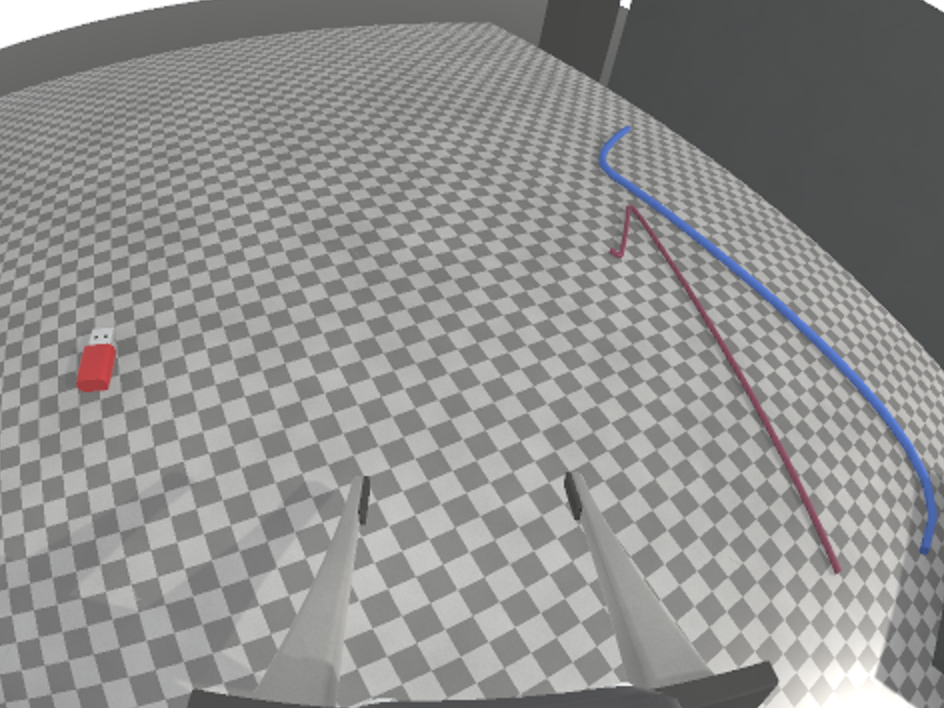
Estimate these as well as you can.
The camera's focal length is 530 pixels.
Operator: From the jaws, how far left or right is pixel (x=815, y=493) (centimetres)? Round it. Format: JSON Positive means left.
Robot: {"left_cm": -18}
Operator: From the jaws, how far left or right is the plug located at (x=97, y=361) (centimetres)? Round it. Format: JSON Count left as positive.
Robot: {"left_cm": 16}
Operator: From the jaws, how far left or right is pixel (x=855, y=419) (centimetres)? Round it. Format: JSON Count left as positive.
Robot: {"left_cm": -24}
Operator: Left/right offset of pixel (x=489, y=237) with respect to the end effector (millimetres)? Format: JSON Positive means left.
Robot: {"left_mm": -24}
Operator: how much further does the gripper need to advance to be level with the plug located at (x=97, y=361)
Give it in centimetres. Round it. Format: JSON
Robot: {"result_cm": 7}
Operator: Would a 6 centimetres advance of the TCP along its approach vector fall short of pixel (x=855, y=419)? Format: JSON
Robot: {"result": true}
